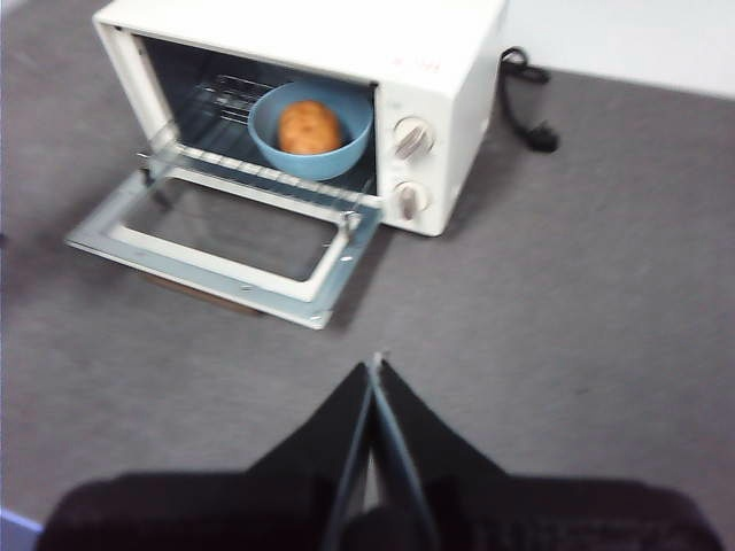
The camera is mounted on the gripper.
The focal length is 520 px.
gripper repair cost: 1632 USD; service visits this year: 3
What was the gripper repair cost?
The gripper repair cost was 1632 USD.
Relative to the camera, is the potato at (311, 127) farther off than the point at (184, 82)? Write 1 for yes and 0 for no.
0
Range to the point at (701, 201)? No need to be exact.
The depth is 0.61 metres.
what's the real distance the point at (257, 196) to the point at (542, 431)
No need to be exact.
Looks like 0.38 metres.
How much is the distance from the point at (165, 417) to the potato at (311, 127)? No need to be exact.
Around 0.30 metres, point to point.
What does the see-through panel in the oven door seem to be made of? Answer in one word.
Glass
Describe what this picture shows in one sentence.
A gripper points toward a white toaster oven with its door open, and inside the oven is a blue bowl holding a brown, potato-like item.
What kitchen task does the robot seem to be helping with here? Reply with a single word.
Cooking
